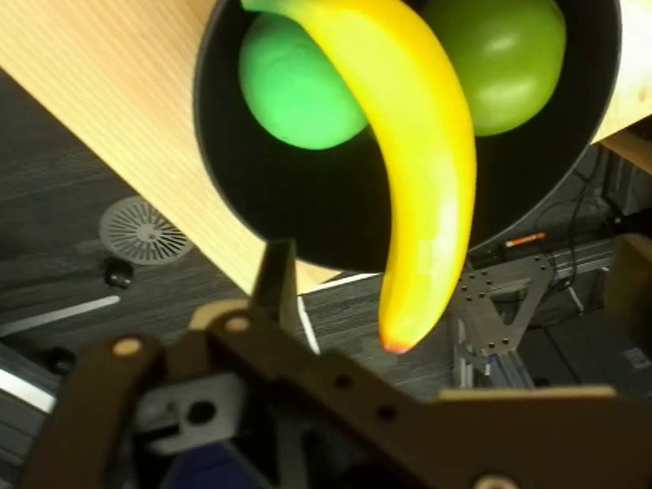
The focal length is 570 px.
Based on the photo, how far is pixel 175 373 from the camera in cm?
10.6

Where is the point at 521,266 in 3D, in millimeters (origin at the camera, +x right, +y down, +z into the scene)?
(538, 61, 1536)

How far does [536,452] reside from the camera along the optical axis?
0.08 m

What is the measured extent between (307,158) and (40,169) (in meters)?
1.09

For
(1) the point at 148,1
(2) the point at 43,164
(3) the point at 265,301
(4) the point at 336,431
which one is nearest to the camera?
(4) the point at 336,431

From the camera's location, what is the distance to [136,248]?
4.544 ft

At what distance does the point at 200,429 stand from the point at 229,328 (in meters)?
0.02

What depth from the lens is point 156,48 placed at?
0.28 m

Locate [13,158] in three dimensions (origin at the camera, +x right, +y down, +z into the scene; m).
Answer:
(-0.624, -0.172, 1.202)

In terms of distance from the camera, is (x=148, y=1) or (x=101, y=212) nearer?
(x=148, y=1)

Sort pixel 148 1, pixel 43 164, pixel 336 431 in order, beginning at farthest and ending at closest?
pixel 43 164 > pixel 148 1 > pixel 336 431

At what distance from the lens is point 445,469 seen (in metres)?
0.07

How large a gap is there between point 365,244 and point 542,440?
0.21 metres

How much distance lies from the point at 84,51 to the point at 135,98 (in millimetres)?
30

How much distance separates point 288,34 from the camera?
21.8 cm

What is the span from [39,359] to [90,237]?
45.0cm

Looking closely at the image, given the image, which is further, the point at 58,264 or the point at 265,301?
the point at 58,264

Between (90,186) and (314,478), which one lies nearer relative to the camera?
(314,478)

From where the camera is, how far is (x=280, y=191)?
0.908 ft

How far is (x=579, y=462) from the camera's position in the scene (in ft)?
0.25

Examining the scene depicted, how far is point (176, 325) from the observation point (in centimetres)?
157.1

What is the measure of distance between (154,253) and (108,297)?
0.571 feet

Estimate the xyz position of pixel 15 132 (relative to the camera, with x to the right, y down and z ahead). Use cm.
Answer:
(-60.4, -21.9, 116.9)
